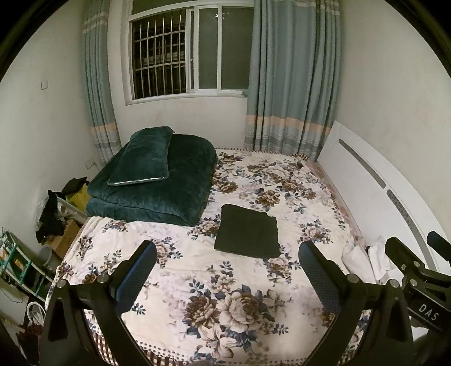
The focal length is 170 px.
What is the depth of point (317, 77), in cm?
115.5
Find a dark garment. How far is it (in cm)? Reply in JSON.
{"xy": [246, 231], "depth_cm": 83.8}
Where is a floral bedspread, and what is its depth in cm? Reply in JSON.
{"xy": [210, 305], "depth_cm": 57.5}
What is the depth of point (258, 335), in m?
0.469
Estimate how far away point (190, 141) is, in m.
1.240
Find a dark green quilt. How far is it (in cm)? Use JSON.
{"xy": [176, 200], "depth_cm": 86.8}
